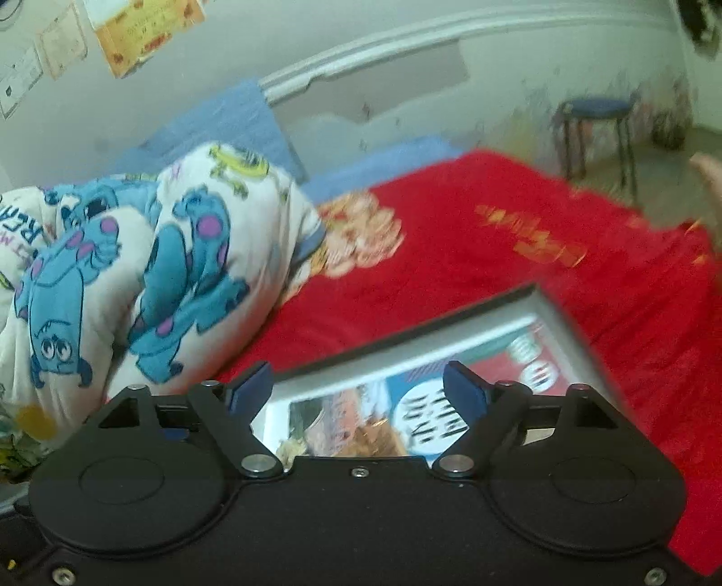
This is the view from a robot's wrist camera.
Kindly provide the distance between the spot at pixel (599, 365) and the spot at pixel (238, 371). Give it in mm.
414 millimeters
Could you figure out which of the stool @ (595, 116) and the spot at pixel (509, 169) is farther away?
the stool @ (595, 116)
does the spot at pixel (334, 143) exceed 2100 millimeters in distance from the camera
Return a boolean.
false
